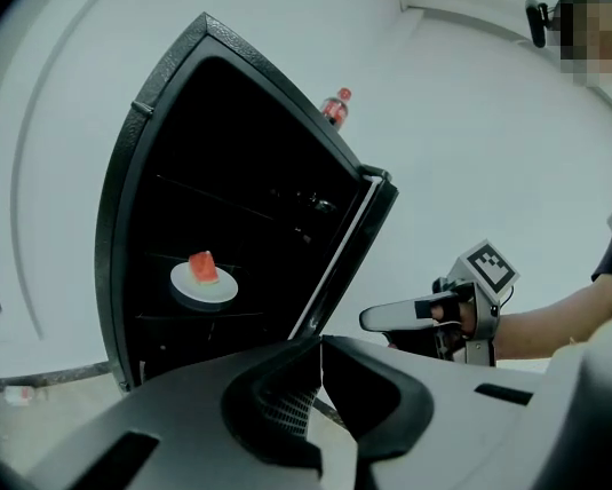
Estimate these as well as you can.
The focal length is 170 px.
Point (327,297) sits 38.3 cm from the camera.
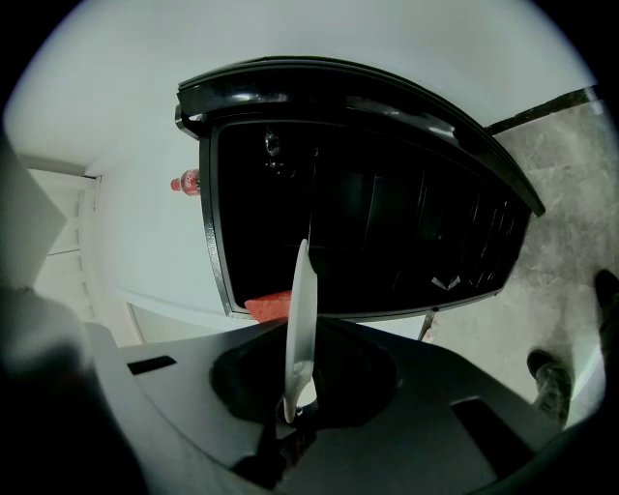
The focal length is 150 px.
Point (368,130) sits 16.4 cm from the camera.
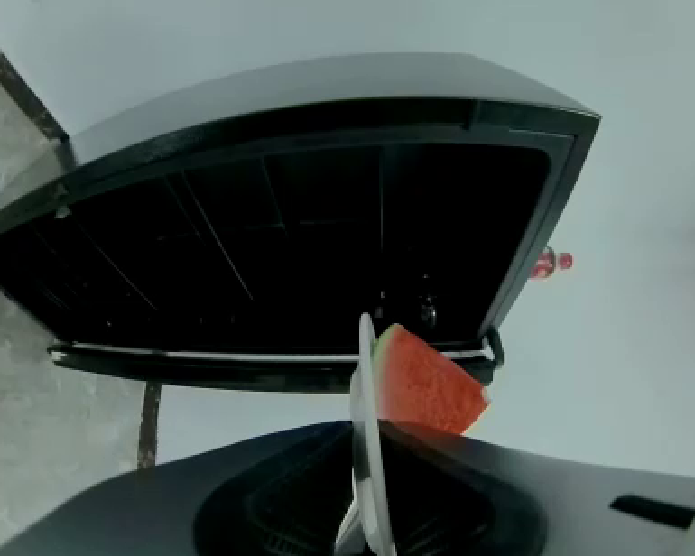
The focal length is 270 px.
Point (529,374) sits 64.3 cm from the camera.
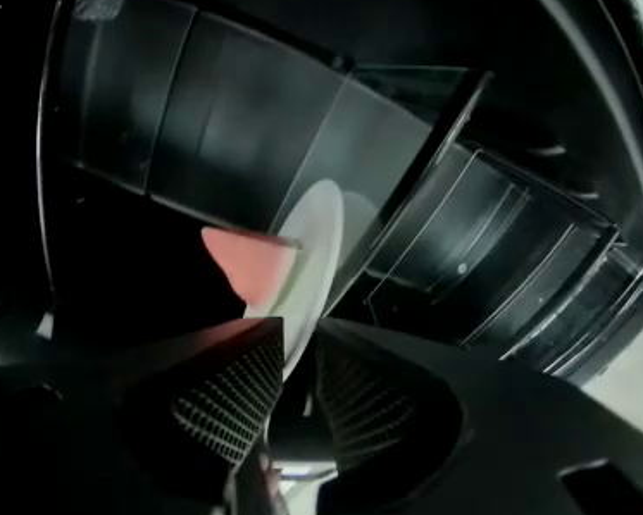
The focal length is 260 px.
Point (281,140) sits 33.4 cm from the camera.
